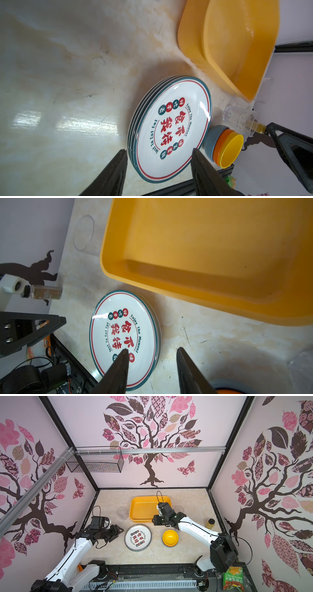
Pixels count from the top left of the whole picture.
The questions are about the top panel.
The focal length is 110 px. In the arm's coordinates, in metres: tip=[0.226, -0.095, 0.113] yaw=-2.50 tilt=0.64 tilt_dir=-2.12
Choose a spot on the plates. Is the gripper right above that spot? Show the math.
Plates: pixel (169, 129)
Going straight down, the gripper lands at: (119, 113)
Error right in the image ≈ 0.091 m
Error up in the image ≈ -0.050 m
Image right, in the arm's axes = (cos(yaw), sin(yaw)) = (cos(-2.50), sin(-2.50)) = (-0.801, -0.598)
Image up, in the arm's axes = (-sin(yaw), cos(yaw)) = (0.598, -0.801)
Move = error right × image right + error up × image up = 0.091 × (-0.801, -0.598) + (-0.050) × (0.598, -0.801) = (-0.103, -0.014) m
New position = tip + move = (0.226, -0.095) + (-0.103, -0.014) = (0.123, -0.109) m
Length of the move = √((-0.103)² + (-0.014)²) = 0.104 m
Lined up (within 0.02 m)? 0.104 ≥ 0.02, so no
